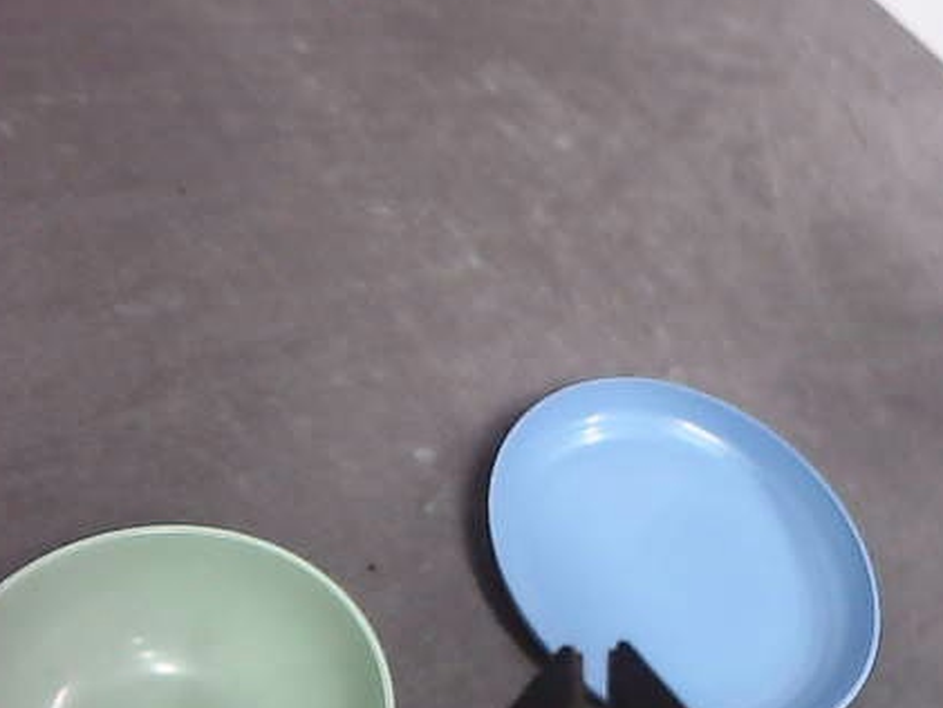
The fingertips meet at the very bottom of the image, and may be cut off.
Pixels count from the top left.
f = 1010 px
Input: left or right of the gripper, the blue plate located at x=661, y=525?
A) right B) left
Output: A) right
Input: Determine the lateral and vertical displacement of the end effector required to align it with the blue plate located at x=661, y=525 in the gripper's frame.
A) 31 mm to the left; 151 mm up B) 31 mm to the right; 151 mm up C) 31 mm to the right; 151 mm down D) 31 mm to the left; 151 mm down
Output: C) 31 mm to the right; 151 mm down
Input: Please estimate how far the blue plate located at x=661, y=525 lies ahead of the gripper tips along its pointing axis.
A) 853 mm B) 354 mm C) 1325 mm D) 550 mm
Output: B) 354 mm
